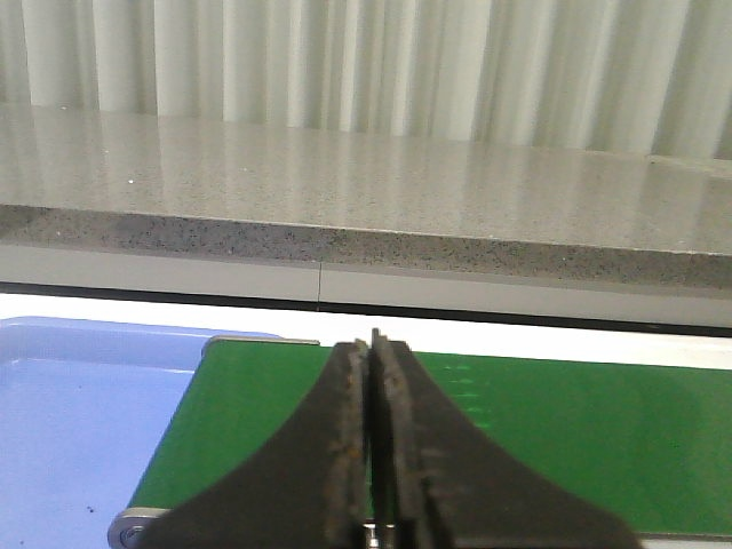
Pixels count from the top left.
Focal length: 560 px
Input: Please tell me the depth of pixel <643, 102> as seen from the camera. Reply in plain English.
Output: The camera sees pixel <643, 102> at a depth of 40.0 inches.
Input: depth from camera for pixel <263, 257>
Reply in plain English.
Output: Pixel <263, 257> sits 22.2 inches from the camera.
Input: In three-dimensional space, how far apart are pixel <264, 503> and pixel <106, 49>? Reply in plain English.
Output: Taking depth into account, pixel <264, 503> and pixel <106, 49> are 45.5 inches apart.
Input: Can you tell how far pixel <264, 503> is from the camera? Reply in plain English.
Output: The range from the camera to pixel <264, 503> is 2.5 inches.
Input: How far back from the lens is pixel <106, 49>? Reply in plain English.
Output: Pixel <106, 49> has a depth from the camera of 41.1 inches.
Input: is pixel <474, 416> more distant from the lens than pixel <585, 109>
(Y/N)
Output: N
